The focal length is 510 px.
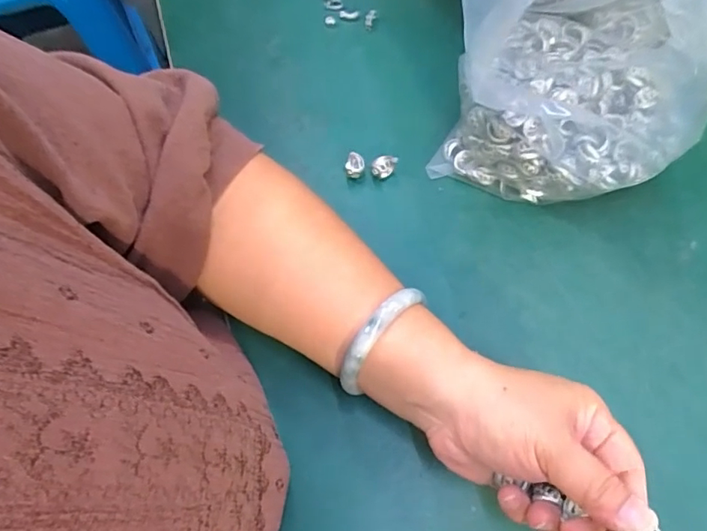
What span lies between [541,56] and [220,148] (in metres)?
0.213

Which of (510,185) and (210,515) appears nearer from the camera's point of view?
(210,515)

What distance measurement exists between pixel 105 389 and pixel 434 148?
0.285m

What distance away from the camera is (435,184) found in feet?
1.239

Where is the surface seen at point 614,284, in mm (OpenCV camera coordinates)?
(176, 14, 335)

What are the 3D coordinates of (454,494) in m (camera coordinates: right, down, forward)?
(0.058, 0.131, 0.276)

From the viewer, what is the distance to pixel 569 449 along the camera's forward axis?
21.4 cm

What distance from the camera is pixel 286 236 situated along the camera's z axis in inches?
10.94

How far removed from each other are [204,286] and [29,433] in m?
0.144

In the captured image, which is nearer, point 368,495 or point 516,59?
point 368,495

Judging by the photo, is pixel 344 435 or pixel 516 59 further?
pixel 516 59

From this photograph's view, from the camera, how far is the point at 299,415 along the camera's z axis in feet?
1.000

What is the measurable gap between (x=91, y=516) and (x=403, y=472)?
172 millimetres

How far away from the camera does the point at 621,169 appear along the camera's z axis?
32.0cm

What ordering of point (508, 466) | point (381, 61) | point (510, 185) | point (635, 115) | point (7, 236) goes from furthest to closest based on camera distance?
point (381, 61) > point (510, 185) > point (635, 115) > point (508, 466) > point (7, 236)

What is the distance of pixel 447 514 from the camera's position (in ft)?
0.890

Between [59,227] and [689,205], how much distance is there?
38.6cm

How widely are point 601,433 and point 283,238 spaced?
18.8cm

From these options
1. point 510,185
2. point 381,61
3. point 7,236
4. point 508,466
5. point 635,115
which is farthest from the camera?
point 381,61

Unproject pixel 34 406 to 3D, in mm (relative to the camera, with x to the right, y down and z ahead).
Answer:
(-99, 45, 163)

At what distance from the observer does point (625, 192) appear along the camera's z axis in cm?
36.5

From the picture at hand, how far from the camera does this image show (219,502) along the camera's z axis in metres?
0.202

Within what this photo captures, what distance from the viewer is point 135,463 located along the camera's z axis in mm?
177
